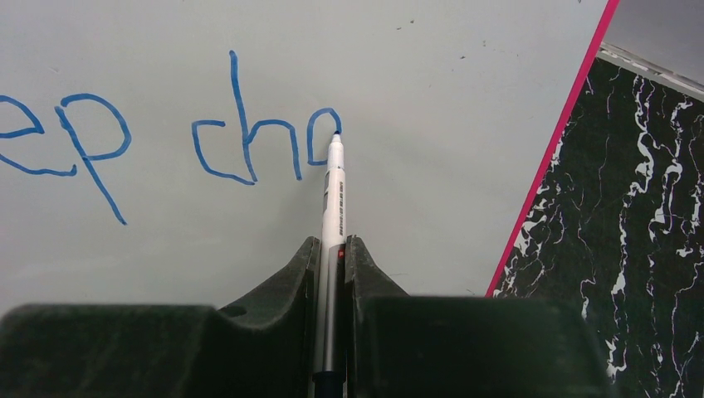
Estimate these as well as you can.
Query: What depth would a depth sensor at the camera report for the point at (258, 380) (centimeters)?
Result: Around 5.6 centimetres.
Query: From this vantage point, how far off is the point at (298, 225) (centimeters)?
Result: Around 23.5 centimetres.
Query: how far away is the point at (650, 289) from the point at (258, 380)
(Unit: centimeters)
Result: Around 50.0 centimetres.
